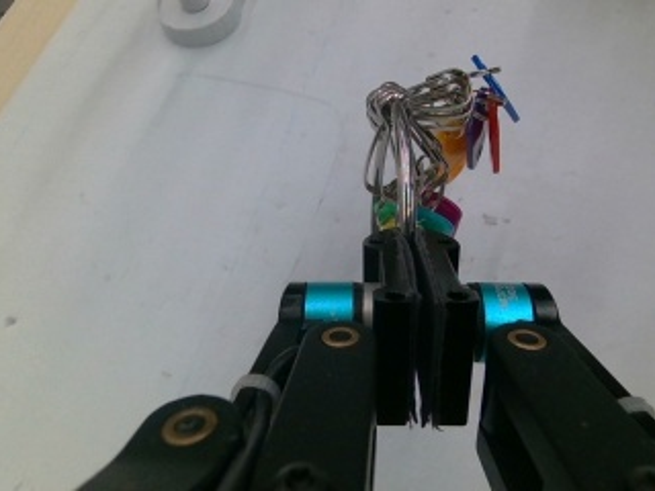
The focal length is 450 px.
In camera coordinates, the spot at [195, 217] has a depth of 27.9 cm.
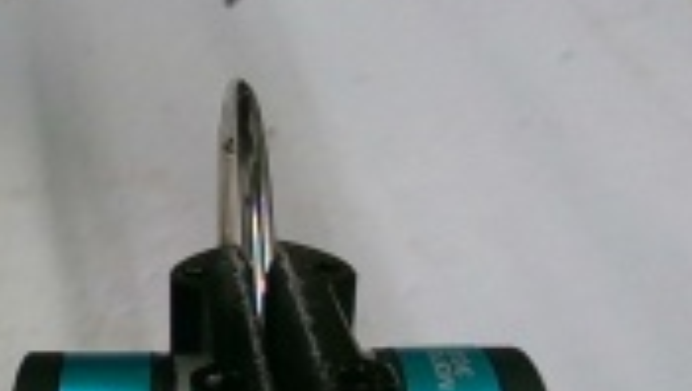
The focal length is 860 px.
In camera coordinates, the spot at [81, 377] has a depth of 8.3 cm.
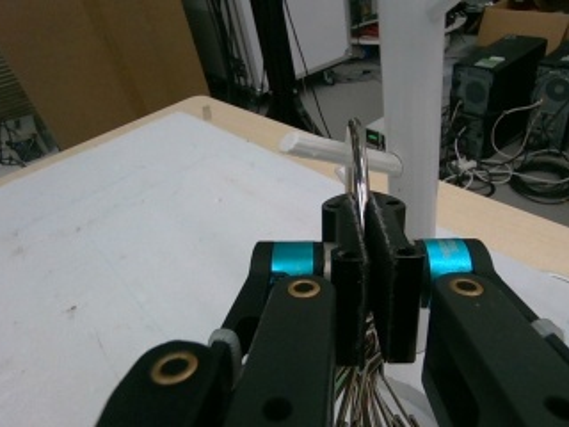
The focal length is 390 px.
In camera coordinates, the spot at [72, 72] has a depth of 169.7 cm.
